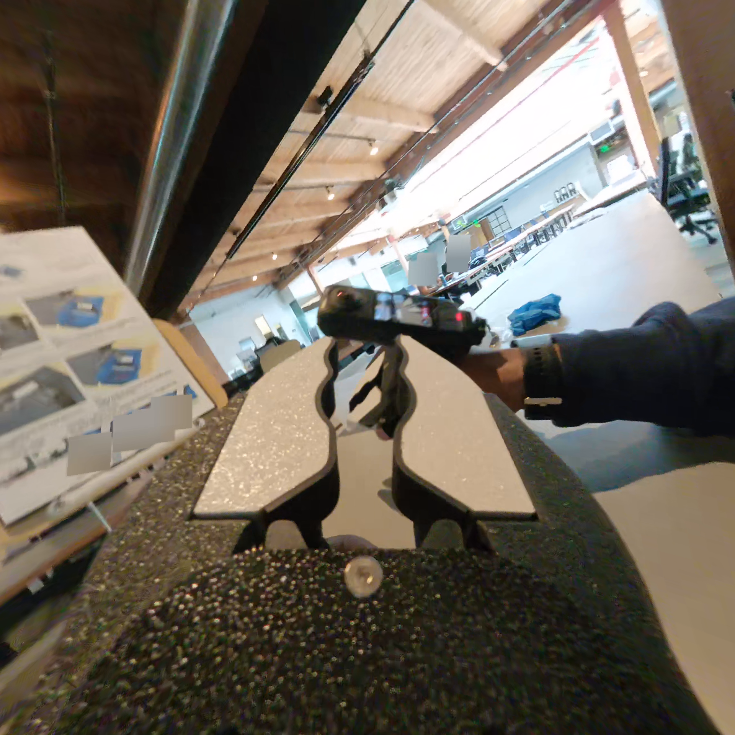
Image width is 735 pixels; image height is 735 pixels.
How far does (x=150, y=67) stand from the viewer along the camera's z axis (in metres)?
2.281

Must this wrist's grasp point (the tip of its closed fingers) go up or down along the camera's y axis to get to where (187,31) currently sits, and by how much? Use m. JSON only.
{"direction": "up", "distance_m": 1.773}

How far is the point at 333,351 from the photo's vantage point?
118 mm

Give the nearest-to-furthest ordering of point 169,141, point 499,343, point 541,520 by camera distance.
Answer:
point 541,520 < point 499,343 < point 169,141

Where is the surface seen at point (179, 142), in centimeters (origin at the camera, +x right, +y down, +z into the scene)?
(-136.5, -163.4, 223.7)

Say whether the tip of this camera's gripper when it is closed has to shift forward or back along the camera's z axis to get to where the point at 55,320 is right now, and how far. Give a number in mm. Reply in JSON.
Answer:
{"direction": "forward", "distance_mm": 364}

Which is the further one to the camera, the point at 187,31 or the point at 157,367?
the point at 187,31

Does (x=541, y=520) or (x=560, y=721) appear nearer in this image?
(x=560, y=721)

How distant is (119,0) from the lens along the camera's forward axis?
1990 mm

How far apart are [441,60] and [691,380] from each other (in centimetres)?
580.3

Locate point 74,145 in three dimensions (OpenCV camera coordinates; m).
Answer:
(-2.604, -1.978, 2.744)

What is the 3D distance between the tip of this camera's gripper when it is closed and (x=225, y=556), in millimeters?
102

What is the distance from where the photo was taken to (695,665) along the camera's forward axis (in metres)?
0.128

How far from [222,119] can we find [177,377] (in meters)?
2.946

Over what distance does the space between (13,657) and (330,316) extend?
2.211 meters

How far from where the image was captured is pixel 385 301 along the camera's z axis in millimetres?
238

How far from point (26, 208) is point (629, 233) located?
421.8 centimetres

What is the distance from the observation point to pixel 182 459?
2.85 inches

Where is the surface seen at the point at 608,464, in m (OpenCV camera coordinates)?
(0.187, 0.075, 0.240)

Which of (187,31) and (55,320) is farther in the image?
(187,31)

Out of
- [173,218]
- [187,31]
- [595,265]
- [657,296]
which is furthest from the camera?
[173,218]

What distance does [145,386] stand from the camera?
533 mm

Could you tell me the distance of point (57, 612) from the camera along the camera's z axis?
2519 mm

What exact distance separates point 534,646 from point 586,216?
4530 mm

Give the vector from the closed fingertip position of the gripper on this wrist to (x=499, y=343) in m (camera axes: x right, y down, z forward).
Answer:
(0.288, -0.041, 0.527)

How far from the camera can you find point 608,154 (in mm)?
4971

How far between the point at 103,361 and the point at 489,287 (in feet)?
5.266
